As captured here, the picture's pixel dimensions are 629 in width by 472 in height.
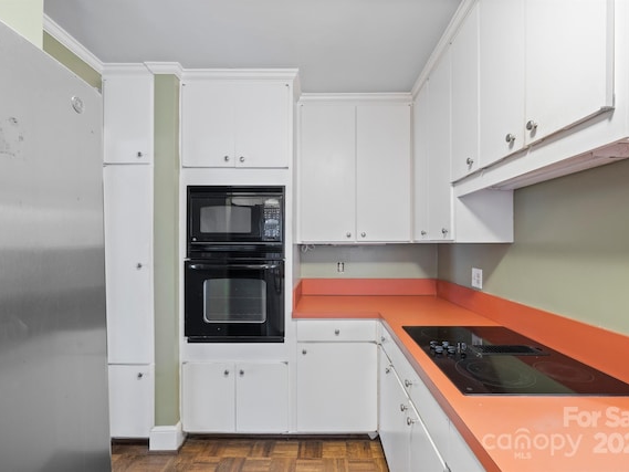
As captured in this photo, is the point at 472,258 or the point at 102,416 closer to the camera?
the point at 102,416

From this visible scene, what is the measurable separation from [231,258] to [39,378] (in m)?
1.64

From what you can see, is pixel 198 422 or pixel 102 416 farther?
pixel 198 422

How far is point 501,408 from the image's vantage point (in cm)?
91

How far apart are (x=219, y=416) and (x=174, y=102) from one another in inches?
77.7

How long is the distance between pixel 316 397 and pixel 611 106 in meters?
2.07

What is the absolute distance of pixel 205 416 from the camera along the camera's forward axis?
222cm

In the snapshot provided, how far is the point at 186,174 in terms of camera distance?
2.24 m

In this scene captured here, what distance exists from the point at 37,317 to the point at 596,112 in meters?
1.18

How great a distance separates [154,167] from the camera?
2.21 m

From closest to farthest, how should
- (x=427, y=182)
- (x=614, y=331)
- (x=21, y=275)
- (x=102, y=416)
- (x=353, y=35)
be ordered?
(x=21, y=275) < (x=102, y=416) < (x=614, y=331) < (x=353, y=35) < (x=427, y=182)

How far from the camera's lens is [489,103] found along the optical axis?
135 cm

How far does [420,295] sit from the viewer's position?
2779 millimetres

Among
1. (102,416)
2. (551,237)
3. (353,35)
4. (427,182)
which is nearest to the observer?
(102,416)

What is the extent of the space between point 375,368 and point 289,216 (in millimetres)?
1112

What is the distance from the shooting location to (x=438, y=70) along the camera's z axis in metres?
1.94

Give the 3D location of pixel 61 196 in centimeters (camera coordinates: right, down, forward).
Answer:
(-44, -7, 62)

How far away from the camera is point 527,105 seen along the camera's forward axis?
1080mm

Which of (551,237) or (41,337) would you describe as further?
(551,237)

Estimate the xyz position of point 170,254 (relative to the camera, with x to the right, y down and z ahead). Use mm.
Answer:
(-891, 117, 2217)

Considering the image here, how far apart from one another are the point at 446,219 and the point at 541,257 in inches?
19.1

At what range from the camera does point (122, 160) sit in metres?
2.19

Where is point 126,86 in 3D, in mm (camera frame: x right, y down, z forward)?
(-1150, -915, 2195)
